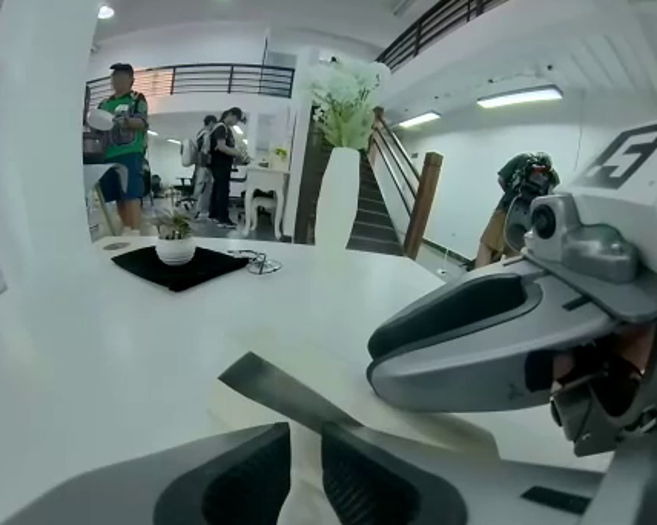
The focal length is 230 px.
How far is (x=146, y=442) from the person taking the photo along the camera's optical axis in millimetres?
79

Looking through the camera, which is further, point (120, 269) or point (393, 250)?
point (393, 250)

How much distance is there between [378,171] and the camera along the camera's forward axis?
3731mm

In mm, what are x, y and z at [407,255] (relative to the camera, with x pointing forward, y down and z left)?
(2748, -97, -935)

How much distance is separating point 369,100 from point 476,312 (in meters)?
0.37

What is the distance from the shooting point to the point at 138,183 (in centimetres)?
140.5

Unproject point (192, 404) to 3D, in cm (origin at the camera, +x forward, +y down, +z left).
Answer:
(11.4, 8.8, 8.6)

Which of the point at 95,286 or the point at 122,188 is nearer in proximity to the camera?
the point at 95,286

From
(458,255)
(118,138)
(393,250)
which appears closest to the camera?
(118,138)

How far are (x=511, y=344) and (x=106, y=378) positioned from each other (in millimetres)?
237

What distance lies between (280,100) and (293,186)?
3.57 m

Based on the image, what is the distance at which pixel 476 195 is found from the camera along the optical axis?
3.18 m

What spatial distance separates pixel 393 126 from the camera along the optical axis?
4.35 meters

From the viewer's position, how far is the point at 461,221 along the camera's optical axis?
342.1 centimetres

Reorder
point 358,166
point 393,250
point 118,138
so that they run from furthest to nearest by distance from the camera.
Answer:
point 393,250
point 118,138
point 358,166

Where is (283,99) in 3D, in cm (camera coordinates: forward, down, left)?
(453.9, -350.3, 86.2)

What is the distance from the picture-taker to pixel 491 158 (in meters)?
2.93

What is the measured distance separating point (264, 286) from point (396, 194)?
10.649ft

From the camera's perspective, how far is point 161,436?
0.09 m

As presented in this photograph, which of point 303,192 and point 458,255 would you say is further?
point 458,255

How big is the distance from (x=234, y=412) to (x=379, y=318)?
8.02 inches

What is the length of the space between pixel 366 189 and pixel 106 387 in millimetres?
3497

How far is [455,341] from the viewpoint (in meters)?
0.09
